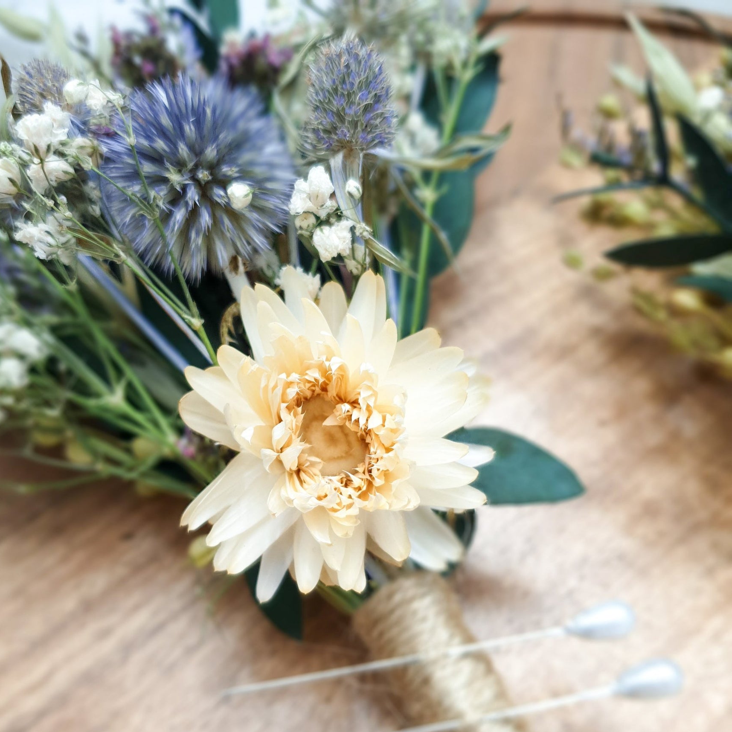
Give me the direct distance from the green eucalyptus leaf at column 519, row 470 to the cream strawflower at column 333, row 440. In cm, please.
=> around 4.0 centimeters
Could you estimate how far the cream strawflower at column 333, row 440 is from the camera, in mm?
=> around 116 millimeters
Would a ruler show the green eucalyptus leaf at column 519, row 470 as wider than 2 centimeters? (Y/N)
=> N
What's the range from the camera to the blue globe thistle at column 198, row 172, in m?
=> around 0.117 meters
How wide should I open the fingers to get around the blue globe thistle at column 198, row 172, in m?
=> around 0.023 meters
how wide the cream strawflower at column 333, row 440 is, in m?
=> around 0.035 meters
